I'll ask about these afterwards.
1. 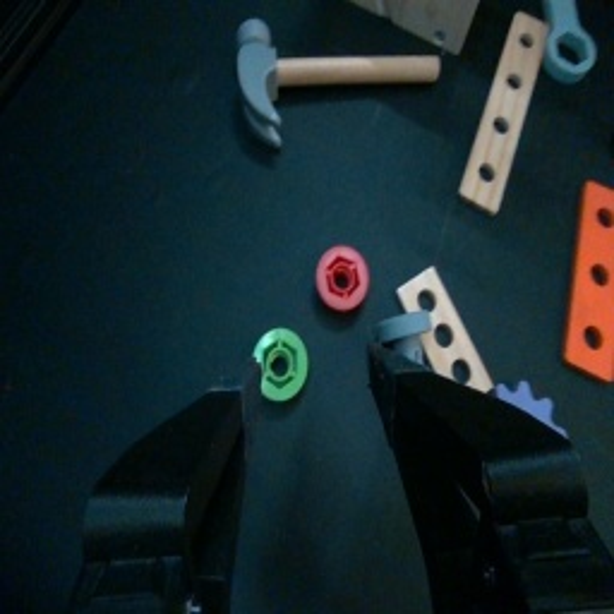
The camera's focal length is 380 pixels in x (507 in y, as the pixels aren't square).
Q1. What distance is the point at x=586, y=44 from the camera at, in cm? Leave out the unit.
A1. 25.5

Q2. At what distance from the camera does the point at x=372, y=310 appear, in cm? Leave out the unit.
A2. 22.1

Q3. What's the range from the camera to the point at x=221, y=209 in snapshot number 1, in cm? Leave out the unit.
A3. 23.5

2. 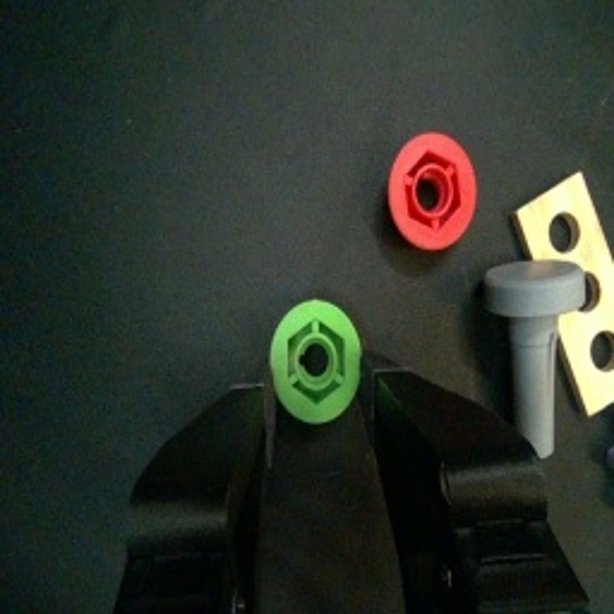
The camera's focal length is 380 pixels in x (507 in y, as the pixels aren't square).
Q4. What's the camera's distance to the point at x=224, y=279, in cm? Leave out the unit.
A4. 15.4

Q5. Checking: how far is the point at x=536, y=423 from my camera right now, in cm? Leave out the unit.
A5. 13.8

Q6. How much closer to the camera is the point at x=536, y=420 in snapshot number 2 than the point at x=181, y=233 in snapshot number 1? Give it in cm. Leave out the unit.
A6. 9.4

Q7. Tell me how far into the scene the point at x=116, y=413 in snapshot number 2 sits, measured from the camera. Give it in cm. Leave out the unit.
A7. 15.5

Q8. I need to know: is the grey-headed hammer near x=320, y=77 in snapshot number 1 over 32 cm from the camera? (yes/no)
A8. No

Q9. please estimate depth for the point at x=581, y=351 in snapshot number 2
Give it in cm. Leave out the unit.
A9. 15.0

